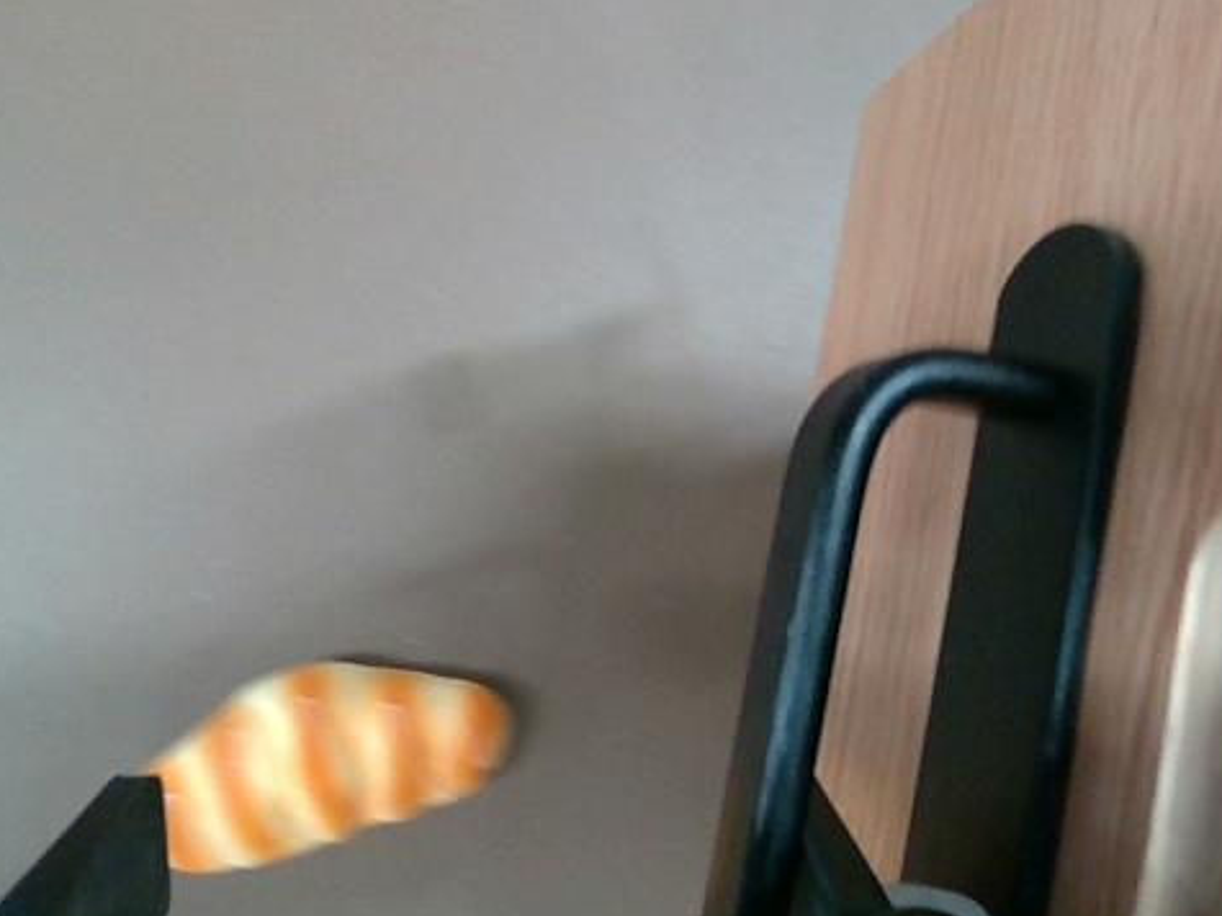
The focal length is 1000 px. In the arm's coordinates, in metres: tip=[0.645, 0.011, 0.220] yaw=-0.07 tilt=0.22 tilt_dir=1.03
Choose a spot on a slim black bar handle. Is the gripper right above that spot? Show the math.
Slim black bar handle: pixel (801, 618)
Where the gripper would land: (434, 580)
Error right in the picture ≈ 0.041 m
Error up in the picture ≈ 0.027 m, after correcting for the viewing angle (in raw pixels, the point is below the landing spot)
Picture right, in the arm's axes = (cos(yaw), sin(yaw)) = (cos(-0.07), sin(-0.07)) = (0.998, -0.070)
Picture up, in the arm's axes = (-sin(yaw), cos(yaw)) = (0.070, 0.998)
Move = error right × picture right + error up × picture up = 0.041 × (0.998, -0.070) + 0.027 × (0.070, 0.998) = (0.043, 0.024) m
Goal = tip + move = (0.645, 0.011) + (0.043, 0.024) = (0.688, 0.035) m
Length of the move = √(0.043² + 0.024²) = 0.049 m
Lined up (within 0.02 m)? 0.049 ≥ 0.02, so no
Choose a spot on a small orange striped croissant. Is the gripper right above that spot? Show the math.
Small orange striped croissant: pixel (328, 760)
Where the gripper would land: (434, 580)
Error right in the picture ≈ -0.036 m
Error up in the picture ≈ -0.056 m
Picture right, in the arm's axes = (cos(yaw), sin(yaw)) = (cos(-0.07), sin(-0.07)) = (0.998, -0.070)
Picture up, in the arm's axes = (-sin(yaw), cos(yaw)) = (0.070, 0.998)
Move = error right × picture right + error up × picture up = -0.036 × (0.998, -0.070) + (-0.056) × (0.070, 0.998) = (-0.040, -0.053) m
Goal = tip + move = (0.645, 0.011) + (-0.040, -0.053) = (0.605, -0.042) m
Length of the move = √((-0.040)² + (-0.053)²) = 0.066 m
Lined up (within 0.02 m)? 0.066 ≥ 0.02, so no
